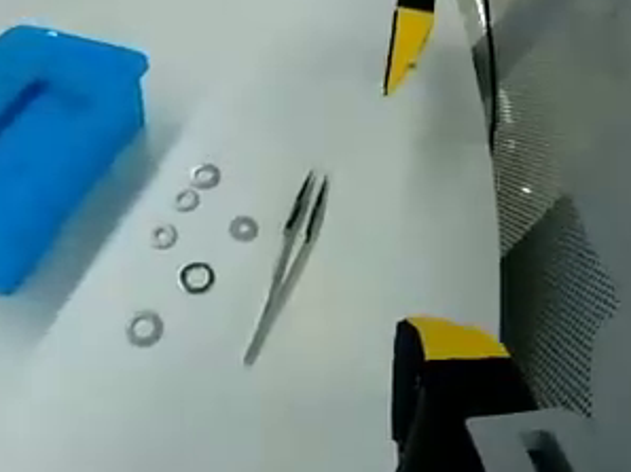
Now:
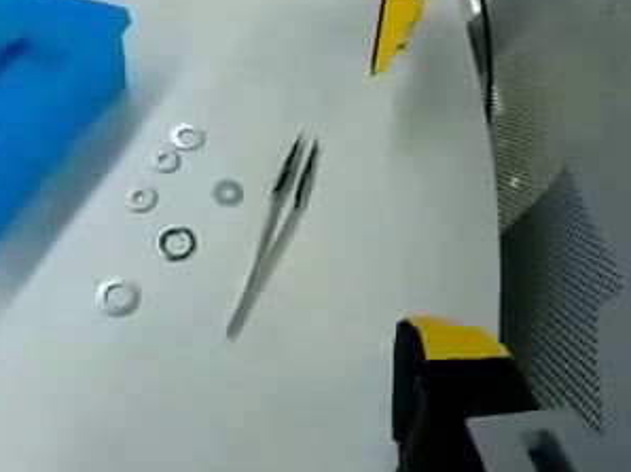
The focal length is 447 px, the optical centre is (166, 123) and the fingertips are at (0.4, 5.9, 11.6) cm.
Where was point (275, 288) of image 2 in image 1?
[289, 317]
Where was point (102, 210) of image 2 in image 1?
[126, 247]
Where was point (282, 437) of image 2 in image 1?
[296, 453]
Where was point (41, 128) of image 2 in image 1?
[65, 168]
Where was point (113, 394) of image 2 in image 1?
[140, 418]
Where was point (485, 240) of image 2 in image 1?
[487, 265]
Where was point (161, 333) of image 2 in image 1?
[184, 361]
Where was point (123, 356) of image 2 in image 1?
[150, 383]
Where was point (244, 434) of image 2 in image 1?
[261, 452]
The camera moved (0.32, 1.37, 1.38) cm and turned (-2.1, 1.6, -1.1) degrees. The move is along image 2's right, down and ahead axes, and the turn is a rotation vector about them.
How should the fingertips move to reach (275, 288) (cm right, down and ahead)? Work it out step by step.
In image 1: (289, 317)
Lens distortion: too large to triangulate
Estimated depth ~ 18.9 cm
Right of the camera ~ 5.0 cm
Down from the camera ~ 7.5 cm
From the fingertips = (right, down, depth) - fingertips = (5.0, 7.5, 18.9) - (0.4, 5.9, 11.6) = (4.6, 1.6, 7.3) cm
Between the fingers? no
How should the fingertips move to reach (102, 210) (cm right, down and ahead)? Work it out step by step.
In image 1: (126, 247)
Lens distortion: too large to triangulate
Estimated depth ~ 22.5 cm
Right of the camera = (x - centre x) * depth / focal length = (102 - 166) * 22.5 / 447 = -3.2 cm
Down from the camera = (y - centre y) * depth / focal length = (210 - 123) * 22.5 / 447 = 4.4 cm
From the fingertips = (right, down, depth) - fingertips = (-3.2, 4.4, 22.5) - (0.4, 5.9, 11.6) = (-3.6, -1.5, 10.9) cm
Between the fingers? no
